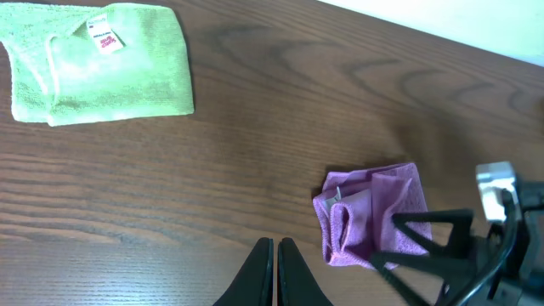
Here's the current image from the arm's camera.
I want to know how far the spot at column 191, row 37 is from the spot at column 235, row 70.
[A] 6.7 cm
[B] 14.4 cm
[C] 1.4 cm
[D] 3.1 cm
A
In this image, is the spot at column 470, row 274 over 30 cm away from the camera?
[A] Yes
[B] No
B
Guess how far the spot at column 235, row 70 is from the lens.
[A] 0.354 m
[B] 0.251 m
A
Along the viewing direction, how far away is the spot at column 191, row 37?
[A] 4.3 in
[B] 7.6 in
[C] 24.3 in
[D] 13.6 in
D
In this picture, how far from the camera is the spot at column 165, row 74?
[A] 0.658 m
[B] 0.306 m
B
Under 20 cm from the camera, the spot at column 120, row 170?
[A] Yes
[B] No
B
